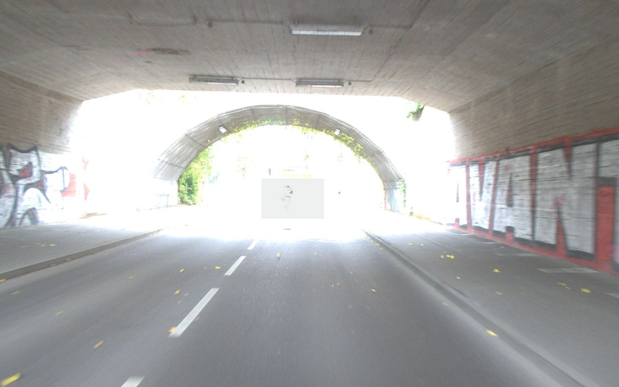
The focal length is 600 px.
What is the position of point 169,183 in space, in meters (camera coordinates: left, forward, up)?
(8.69, 37.39, 0.61)

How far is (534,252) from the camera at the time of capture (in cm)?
1426

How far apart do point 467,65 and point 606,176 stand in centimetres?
580

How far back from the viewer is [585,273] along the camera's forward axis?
10794 mm

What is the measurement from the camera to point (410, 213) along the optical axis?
31.3m

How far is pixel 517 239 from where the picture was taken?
15.8 meters

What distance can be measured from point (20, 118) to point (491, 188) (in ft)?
46.3

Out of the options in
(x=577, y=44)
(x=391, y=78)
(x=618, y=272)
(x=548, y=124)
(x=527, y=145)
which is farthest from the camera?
(x=391, y=78)

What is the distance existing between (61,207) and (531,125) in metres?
15.5

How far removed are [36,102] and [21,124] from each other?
1.25 metres

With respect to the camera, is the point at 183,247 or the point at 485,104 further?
the point at 485,104

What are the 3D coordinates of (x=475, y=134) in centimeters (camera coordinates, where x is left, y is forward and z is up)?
(-555, 1999, 188)

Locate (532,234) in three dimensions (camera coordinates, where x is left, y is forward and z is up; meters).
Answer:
(-5.52, 14.74, -0.97)

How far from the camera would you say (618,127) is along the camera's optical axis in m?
10.8

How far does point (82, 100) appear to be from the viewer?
73.1ft

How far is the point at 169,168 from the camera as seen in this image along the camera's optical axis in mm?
35530

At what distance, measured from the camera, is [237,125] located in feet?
123

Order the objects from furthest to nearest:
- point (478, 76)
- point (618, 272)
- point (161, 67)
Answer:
point (161, 67) > point (478, 76) > point (618, 272)

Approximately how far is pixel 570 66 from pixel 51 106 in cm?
1570

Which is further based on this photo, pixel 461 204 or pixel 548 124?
pixel 461 204

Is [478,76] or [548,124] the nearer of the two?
[548,124]

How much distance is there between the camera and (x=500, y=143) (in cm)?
1735

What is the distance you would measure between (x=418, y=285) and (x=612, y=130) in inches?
186
